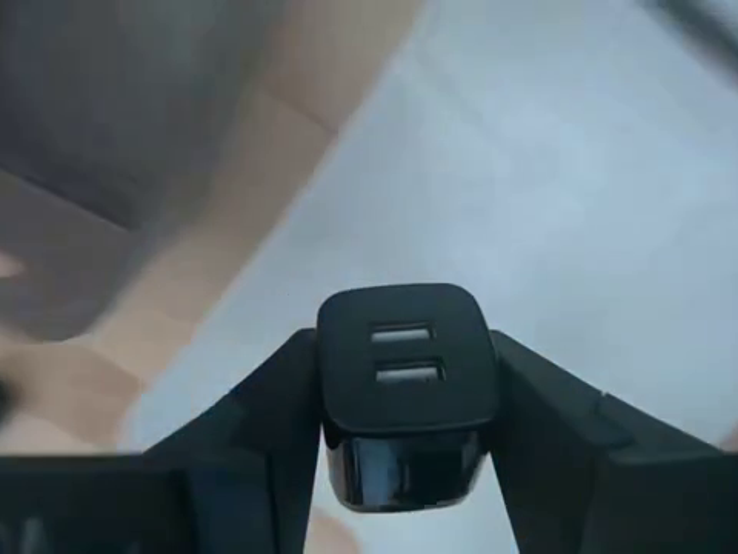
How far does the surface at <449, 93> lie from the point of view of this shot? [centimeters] approximately 18.3 centimetres
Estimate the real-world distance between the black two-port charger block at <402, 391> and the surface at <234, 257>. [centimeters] approximately 13.5 centimetres
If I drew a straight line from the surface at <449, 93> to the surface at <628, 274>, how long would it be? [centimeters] approximately 10.0 centimetres
